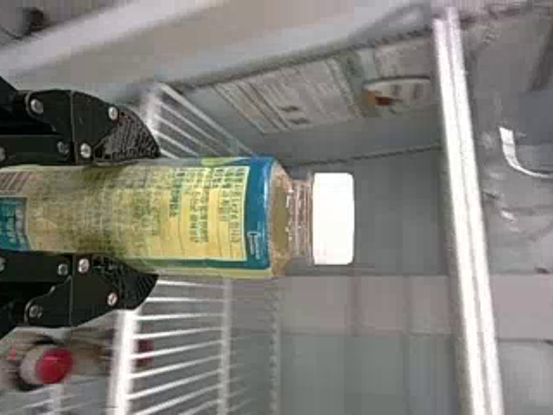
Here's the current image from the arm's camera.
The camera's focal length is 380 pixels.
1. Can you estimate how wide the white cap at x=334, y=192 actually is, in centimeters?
1.6 cm
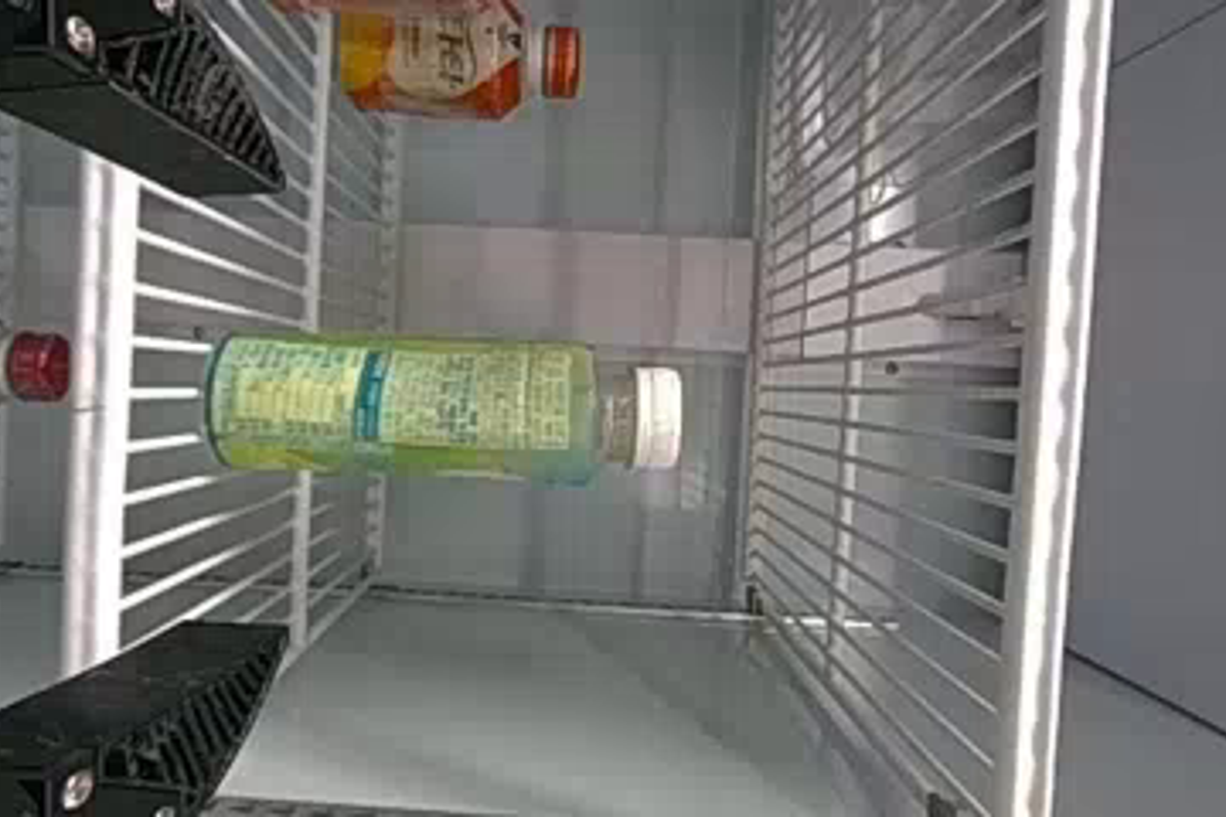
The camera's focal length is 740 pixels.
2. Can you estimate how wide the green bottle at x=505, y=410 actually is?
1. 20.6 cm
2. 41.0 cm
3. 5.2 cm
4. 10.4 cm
3
